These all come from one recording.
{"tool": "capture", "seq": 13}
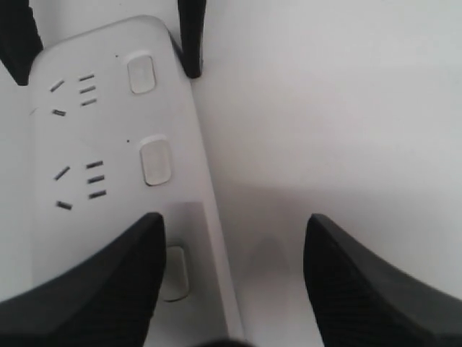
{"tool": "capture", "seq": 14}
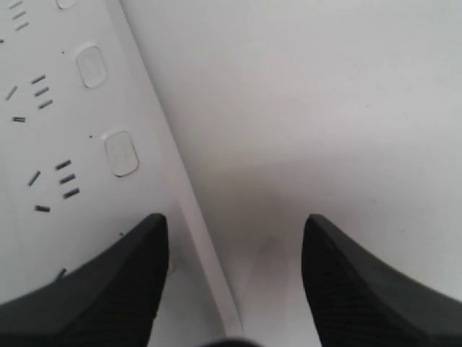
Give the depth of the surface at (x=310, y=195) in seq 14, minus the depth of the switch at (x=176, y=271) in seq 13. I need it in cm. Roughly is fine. 3 cm
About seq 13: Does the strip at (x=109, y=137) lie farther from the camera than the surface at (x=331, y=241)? Yes
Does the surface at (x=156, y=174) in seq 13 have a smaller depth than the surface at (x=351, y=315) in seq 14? No
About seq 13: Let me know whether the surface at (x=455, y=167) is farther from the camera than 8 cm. Yes
